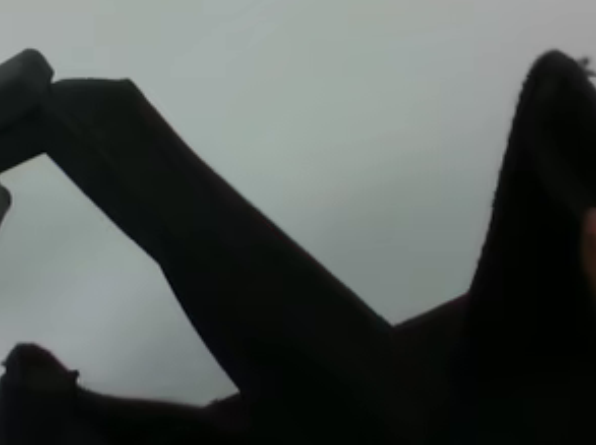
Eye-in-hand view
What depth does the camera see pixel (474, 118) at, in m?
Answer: 0.464 m
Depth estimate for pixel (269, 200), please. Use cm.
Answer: 45.7 cm
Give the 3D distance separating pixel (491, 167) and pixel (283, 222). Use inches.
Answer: 3.0 in
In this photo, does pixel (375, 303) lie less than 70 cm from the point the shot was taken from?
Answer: yep
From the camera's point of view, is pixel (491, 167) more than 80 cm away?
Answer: nope
